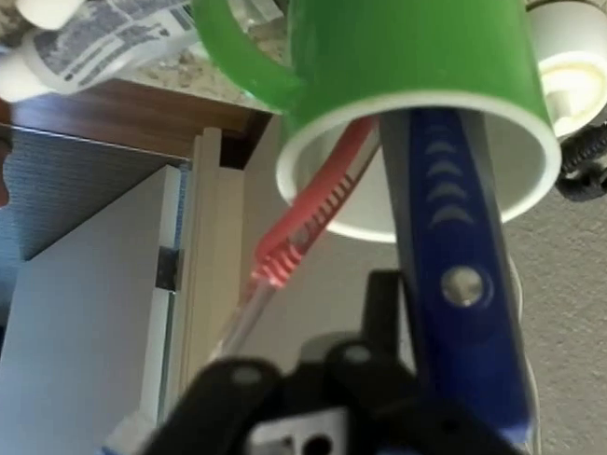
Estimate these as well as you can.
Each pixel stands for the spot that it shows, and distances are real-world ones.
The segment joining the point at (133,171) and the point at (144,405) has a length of 0.67 meters.
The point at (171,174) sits 1.92 meters from the camera.
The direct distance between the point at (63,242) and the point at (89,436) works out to 0.76 meters.
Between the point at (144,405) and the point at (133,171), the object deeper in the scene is the point at (133,171).
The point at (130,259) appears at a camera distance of 1.94 meters.
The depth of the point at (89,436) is 1.85 meters.
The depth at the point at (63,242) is 2.39 meters.
